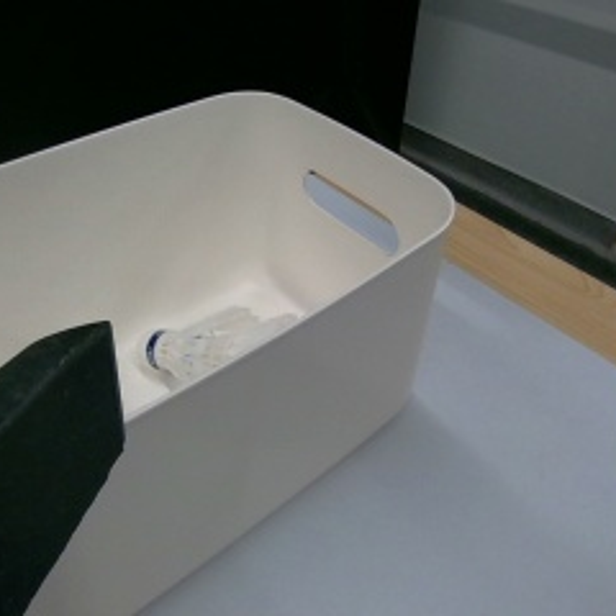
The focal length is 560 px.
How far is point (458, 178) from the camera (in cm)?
166.0
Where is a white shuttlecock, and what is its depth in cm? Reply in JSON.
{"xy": [188, 352], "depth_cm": 33.8}
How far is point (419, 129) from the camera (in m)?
1.724
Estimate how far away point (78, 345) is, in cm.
8.0
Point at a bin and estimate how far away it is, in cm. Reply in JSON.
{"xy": [224, 204], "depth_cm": 37.9}
